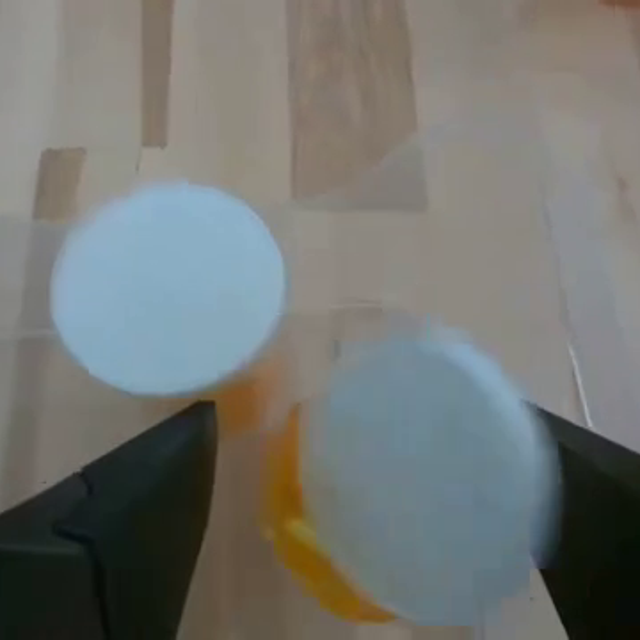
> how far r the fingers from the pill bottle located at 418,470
Around 2.0 centimeters to the pill bottle located at 418,470.
